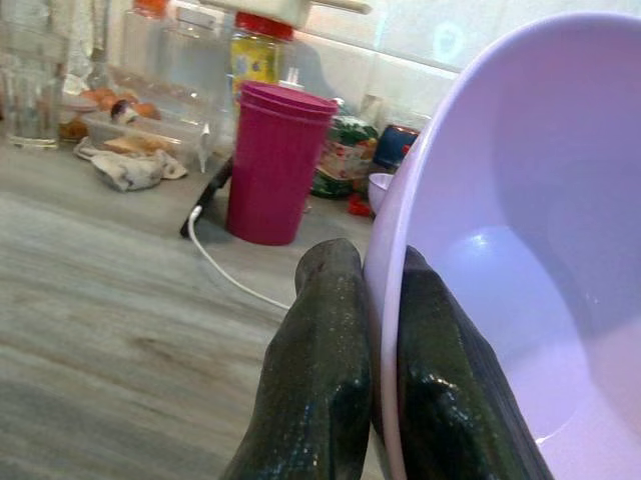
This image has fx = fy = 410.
Input: whats closer to the camera the spot at pixel x=16, y=448 or the spot at pixel x=246, y=329
Output: spot at pixel x=16, y=448
Input: Is the spot at pixel x=67, y=136 located more distant from the camera compared to the spot at pixel x=90, y=77? Reply YES or NO.
Output: NO
Input: What's the distance to the spot at pixel x=384, y=373 from the camera position? (Unit: m) Digits only.
Output: 0.062
